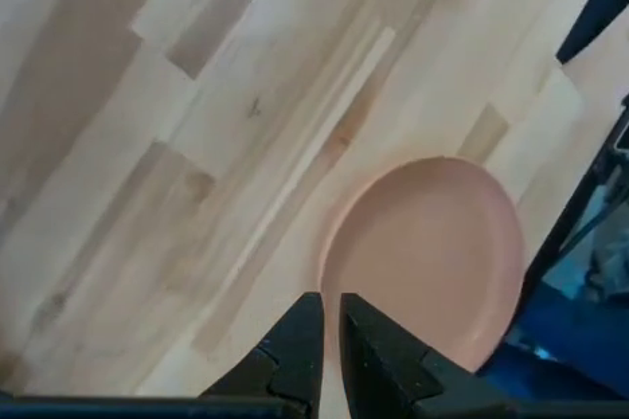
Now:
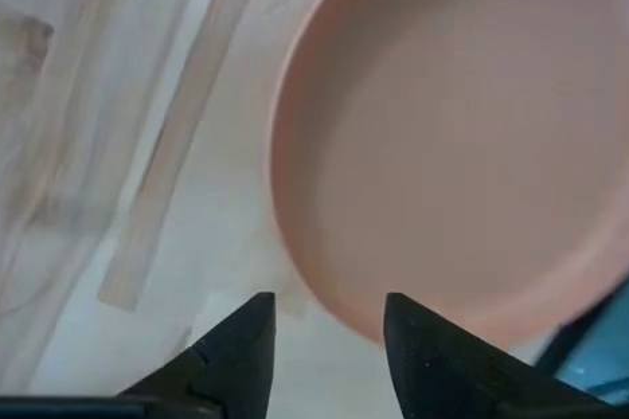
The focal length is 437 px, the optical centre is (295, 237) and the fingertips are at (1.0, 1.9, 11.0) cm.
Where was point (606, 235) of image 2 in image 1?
[485, 323]
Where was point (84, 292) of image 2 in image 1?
[184, 339]
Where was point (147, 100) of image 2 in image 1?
[256, 224]
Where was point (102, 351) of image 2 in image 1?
[181, 385]
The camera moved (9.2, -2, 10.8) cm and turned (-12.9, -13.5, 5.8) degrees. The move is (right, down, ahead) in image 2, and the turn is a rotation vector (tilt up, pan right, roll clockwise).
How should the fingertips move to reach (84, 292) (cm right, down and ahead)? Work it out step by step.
Match in image 1: (184, 339)
Lens distortion: small
Corrected for the turn = (184, 339) rotated by (12.9, 13.5, -5.8) degrees = (296, 242)
Shift in x = 296 − 84 = 212 px
Pixels from centre = 296 − 295 = 1 px
Depth = (focal length × move right − pixels from centre × move ahead) ÷ shift = (437 × 9.2 − 1 × 10.8) ÷ 212 = (4020.4 − 10.8) ÷ 212 = 4009.6 ÷ 212 = 18.9 cm
Right of the camera = (x − centre x) × depth ÷ focal length = (84 − 295) × 18.9 ÷ 437 = -9.1 cm
Down from the camera = (y − centre y) × depth ÷ focal length = (292 − 237) × 18.9 ÷ 437 = 2.4 cm
Offset = (right, down, depth) − fingertips = (-9.1, 2.4, 18.9) − (1.0, 1.9, 11.0) = (-10.1, 0.5, 7.9) cm
Is that point where the fingertips would close? no
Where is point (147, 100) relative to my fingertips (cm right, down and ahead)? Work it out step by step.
Match in image 1: (256, 224)
Lens distortion: small
Corrected for the turn = (256, 224) rotated by (12.9, 13.5, -5.8) degrees = (354, 121)
Shift in x = 354 − 147 = 207 px
Pixels from centre = 354 − 295 = 59 px
Depth = (focal length × move right − pixels from centre × move ahead) ÷ shift = (437 × 9.2 − 59 × 10.8) ÷ 207 = (4020.4 − 637.2) ÷ 207 = 3383.2 ÷ 207 = 16.3 cm
Right of the camera = (x − centre x) × depth ÷ focal length = (147 − 295) × 16.3 ÷ 437 = -5.5 cm
Down from the camera = (y − centre y) × depth ÷ focal length = (100 − 237) × 16.3 ÷ 437 = -5.1 cm
Offset = (right, down, depth) − fingertips = (-5.5, -5.1, 16.3) − (1.0, 1.9, 11.0) = (-6.5, -7.0, 5.3) cm
Is that point where the fingertips would close? no
